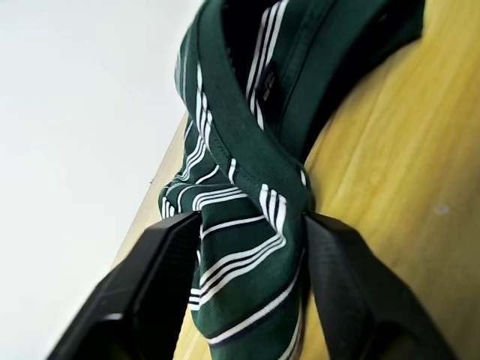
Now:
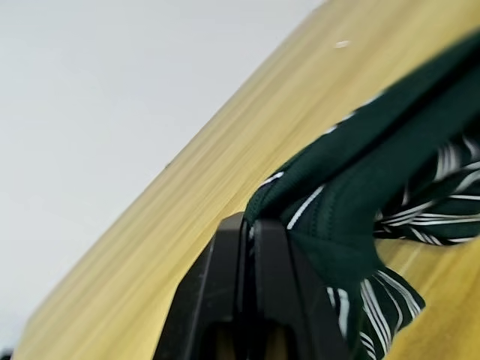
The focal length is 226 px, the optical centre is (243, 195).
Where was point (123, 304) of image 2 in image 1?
hidden
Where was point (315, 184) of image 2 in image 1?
moved
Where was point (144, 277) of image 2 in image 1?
hidden
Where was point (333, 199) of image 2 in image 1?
moved
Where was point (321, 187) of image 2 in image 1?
moved
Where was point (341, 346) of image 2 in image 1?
on the gripper
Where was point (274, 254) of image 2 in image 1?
on the gripper
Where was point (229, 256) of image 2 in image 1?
on the gripper
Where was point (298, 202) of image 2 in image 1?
moved
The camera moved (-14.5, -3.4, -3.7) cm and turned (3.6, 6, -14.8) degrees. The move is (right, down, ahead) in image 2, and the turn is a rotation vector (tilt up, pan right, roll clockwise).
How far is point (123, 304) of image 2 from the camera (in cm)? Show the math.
In image 1: hidden, so can't triangulate
Depth ≈ 39.4 cm
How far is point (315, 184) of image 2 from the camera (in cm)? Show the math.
In image 1: it moved, so can't triangulate
Depth ≈ 9.7 cm
